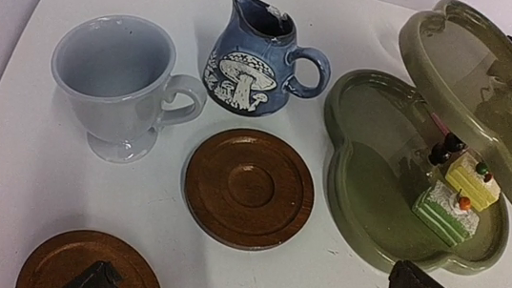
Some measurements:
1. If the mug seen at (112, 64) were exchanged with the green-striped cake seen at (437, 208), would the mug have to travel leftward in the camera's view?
no
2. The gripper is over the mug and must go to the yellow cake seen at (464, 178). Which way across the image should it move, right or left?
right
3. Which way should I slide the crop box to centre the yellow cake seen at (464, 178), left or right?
right
